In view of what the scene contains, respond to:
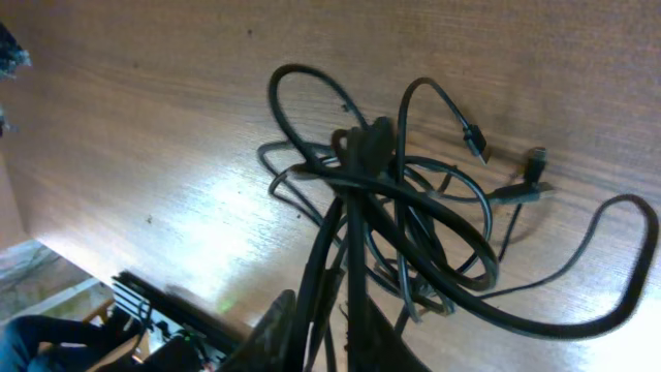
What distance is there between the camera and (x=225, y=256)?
1.415ft

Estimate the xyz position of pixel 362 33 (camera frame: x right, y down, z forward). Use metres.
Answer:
(0.028, -0.121, 0.268)

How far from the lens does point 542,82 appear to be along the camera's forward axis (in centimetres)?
22.1

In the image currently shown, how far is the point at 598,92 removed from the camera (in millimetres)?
209

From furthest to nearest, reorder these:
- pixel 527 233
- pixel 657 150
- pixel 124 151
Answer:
pixel 124 151 → pixel 527 233 → pixel 657 150

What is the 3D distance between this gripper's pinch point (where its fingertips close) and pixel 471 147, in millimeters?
197

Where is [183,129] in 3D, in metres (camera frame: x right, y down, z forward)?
(-0.172, -0.066, 0.398)

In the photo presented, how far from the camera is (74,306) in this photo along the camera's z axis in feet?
6.985

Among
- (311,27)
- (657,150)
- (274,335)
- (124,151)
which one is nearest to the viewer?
(274,335)

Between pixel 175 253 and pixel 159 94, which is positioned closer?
pixel 159 94

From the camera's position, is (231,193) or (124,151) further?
(124,151)

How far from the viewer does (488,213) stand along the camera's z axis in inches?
10.14

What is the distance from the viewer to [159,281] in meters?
0.527

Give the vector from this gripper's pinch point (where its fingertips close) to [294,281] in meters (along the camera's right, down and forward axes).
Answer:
(-0.037, 0.076, 0.291)

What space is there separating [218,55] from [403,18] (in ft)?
0.629

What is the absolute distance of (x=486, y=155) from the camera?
25.0 centimetres

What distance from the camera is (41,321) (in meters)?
1.438

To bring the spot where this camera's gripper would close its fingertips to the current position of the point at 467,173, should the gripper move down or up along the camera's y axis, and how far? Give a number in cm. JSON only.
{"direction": "up", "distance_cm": 4.4}

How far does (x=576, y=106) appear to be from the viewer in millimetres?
216

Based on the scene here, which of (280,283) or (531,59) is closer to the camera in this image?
(531,59)

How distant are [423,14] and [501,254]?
19.3 cm

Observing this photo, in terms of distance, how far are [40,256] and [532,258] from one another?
9.093ft

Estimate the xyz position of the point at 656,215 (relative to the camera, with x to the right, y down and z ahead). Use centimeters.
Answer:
(21.1, 1.9, 21.3)

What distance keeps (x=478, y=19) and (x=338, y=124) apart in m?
0.133

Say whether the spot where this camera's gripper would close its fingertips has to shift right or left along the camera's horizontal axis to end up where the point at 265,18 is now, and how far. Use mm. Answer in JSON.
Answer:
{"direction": "left", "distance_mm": 56}

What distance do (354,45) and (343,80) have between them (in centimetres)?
2.9

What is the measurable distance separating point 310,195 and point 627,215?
24.7cm
